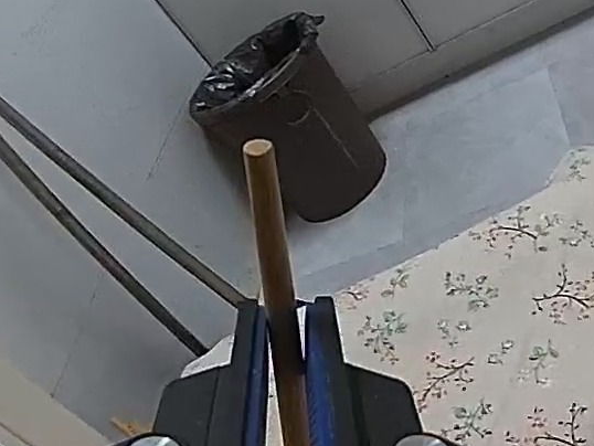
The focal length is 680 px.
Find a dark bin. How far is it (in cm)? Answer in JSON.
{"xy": [277, 88], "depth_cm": 107.4}
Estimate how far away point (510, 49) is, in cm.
125.2
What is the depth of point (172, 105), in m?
1.20
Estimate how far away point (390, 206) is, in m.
1.16
